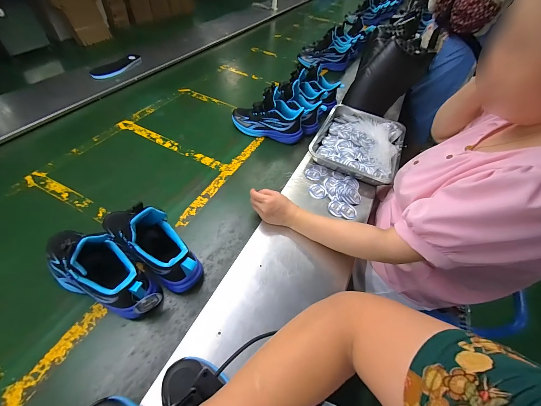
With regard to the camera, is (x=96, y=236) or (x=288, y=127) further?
(x=288, y=127)

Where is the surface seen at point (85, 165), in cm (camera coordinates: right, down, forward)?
(-52.2, -10.4, 69.3)

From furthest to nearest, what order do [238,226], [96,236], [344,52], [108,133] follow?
[344,52], [108,133], [238,226], [96,236]

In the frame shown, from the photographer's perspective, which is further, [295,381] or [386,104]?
[386,104]

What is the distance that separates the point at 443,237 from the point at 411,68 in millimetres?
630

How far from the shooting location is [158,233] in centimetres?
48.5

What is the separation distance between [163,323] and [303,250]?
0.31 meters

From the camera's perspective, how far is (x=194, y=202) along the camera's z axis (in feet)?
2.11

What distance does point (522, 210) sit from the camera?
326 mm

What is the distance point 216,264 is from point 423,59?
0.85 meters

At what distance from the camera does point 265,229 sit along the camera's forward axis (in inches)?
23.18

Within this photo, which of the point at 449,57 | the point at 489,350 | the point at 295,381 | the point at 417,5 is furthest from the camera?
the point at 417,5

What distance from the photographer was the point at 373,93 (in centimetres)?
84.3

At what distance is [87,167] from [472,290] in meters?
1.00

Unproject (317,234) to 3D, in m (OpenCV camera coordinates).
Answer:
(0.106, 0.071, 0.553)

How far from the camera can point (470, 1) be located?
2.608ft

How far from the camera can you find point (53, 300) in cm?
47.3

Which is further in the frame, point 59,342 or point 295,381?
point 59,342

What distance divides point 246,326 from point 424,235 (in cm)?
35.5

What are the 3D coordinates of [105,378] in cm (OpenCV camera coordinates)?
(-26.9, 28.7, 40.1)

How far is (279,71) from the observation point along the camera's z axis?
1624 millimetres

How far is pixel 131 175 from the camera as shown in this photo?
690mm

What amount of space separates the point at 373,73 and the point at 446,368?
88.2 cm
